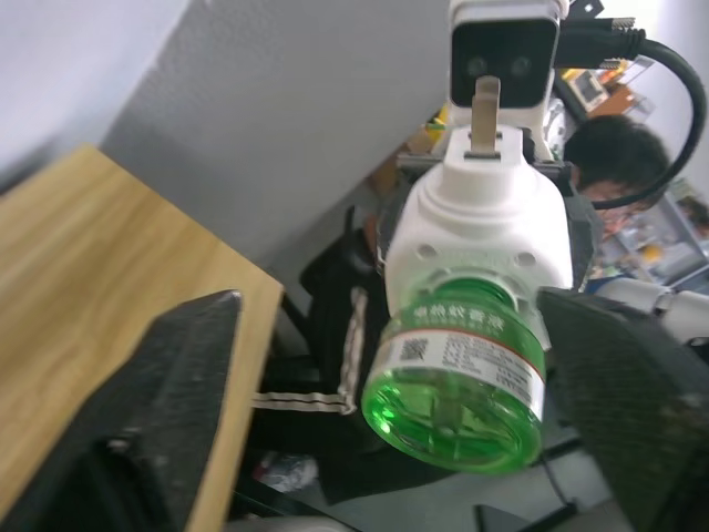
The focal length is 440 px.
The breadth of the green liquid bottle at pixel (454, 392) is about 4 centimeters.
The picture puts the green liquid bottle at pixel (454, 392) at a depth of 10 centimeters.
